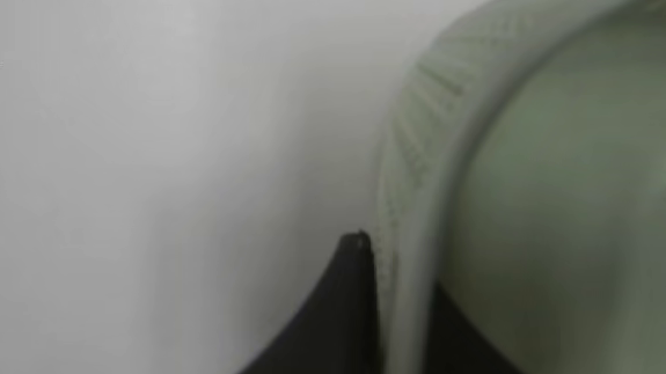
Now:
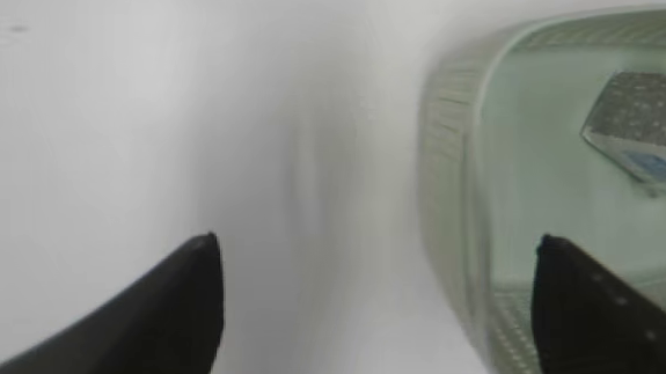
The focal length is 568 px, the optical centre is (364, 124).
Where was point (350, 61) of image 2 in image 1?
out of view
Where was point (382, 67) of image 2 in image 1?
out of view
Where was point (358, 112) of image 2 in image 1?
out of view
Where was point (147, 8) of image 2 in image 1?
out of view
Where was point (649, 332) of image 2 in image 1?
on the gripper
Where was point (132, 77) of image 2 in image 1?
out of view
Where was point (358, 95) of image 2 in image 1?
out of view
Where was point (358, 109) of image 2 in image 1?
out of view
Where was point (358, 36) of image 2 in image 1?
out of view
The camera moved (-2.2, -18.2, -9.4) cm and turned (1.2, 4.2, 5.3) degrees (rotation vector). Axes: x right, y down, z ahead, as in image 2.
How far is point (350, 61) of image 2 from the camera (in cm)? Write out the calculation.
Match in image 1: out of view, so can't triangulate
Depth by eye ~ 29.1 cm
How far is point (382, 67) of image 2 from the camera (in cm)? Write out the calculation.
Match in image 1: out of view, so can't triangulate
Depth by eye ~ 29.6 cm
